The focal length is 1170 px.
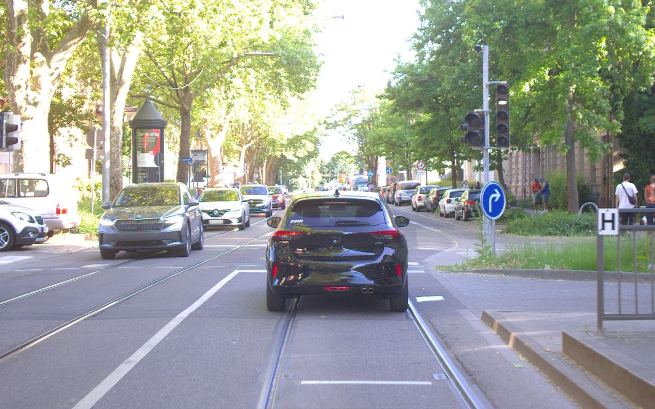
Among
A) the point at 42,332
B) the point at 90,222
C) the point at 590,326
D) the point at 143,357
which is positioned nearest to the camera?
the point at 143,357

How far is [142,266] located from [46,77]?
14770 mm

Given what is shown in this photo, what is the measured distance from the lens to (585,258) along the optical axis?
1863cm

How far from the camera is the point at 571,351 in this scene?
9.64 metres

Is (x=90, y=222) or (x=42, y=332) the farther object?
(x=90, y=222)

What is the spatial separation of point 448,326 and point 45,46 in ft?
82.5

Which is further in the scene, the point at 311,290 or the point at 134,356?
the point at 311,290

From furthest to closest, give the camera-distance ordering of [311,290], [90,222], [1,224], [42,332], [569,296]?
1. [90,222]
2. [1,224]
3. [569,296]
4. [311,290]
5. [42,332]

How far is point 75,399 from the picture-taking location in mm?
8256

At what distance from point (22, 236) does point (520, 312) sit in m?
17.3

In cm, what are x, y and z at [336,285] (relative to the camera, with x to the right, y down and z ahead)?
(12, 95, 1314)

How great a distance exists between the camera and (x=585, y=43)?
34.7 meters

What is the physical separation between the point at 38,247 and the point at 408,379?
21.1 meters

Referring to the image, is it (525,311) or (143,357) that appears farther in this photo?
(525,311)

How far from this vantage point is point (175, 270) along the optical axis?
68.9 feet

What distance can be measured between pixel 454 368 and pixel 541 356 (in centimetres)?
76

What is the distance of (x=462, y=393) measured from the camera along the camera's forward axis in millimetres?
8734

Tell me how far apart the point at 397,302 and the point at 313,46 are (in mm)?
57664

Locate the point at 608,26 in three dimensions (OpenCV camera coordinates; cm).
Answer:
(806, -492, 3332)

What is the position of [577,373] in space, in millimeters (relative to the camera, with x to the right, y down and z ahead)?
(1840, 1255, 8535)

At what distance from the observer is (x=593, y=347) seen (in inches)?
340

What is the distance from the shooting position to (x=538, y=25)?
36357 mm

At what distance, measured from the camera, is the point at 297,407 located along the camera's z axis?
26.8 feet
